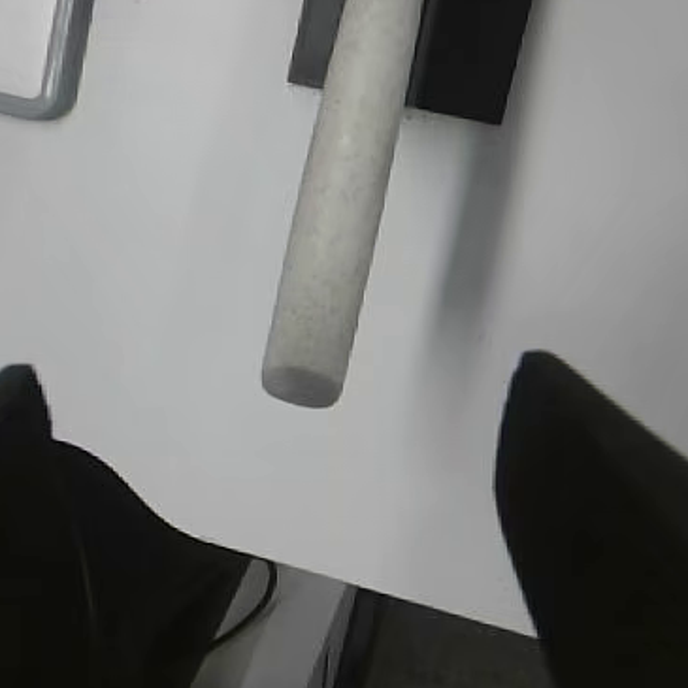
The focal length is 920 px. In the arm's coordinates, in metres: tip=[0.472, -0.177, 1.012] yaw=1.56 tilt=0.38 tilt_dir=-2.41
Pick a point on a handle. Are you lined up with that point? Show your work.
Handle: at (344, 189)
Spot straight below the gripper: (373, 299)
Error right in the image ≈ -0.005 m
Error up in the image ≈ 0.025 m
Image right, in the arm's axes = (cos(yaw), sin(yaw)) = (cos(1.56), sin(1.56)) = (0.011, 1.000)
Image up, in the arm's axes = (-sin(yaw), cos(yaw)) = (-1.000, 0.011)
Move = error right * image right + error up * image up = -0.005 * (0.011, 1.000) + 0.025 * (-1.000, 0.011) = (-0.025, -0.005) m
Target = tip + move = (0.472, -0.177) + (-0.025, -0.005) = (0.447, -0.182) m
Length of the move = sqrt((-0.025)^2 + (-0.005)^2) = 0.025 m
Lined up (within 0.02 m)? 0.025 >= 0.02, so no
